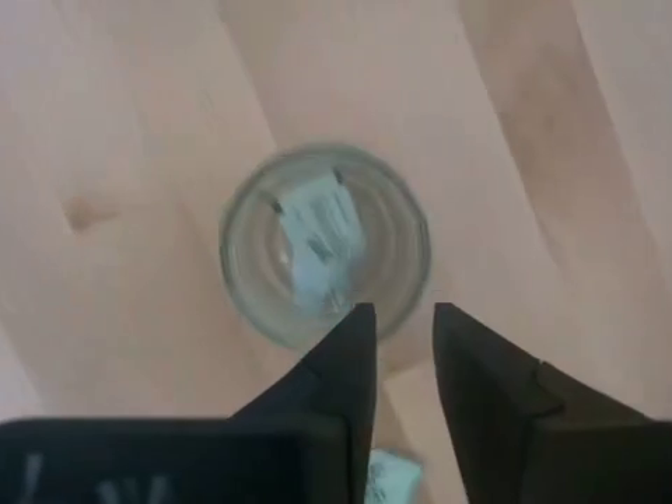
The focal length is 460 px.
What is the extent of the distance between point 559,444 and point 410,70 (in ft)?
0.552

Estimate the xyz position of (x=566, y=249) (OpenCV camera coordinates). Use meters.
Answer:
(0.103, -0.001, 0.198)

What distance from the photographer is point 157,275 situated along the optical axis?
0.633 feet

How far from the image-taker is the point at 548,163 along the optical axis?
0.194 m

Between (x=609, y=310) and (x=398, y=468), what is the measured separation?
0.393ft

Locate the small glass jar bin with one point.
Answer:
[326,266]

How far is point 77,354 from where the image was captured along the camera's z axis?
0.639ft

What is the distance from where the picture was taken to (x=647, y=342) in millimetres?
203

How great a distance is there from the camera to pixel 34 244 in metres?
0.190

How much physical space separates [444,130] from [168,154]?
0.379 ft

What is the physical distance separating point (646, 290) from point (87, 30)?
26.4 cm

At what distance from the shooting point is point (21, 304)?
0.630 ft

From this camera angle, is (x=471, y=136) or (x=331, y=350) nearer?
(x=331, y=350)

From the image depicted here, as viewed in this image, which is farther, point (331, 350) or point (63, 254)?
point (63, 254)

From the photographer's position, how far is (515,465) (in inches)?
2.48

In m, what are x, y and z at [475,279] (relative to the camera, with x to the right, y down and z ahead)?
(0.061, 0.012, 0.198)

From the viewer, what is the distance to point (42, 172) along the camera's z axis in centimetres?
18.8

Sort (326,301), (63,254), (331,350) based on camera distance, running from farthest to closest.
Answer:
(63,254)
(326,301)
(331,350)
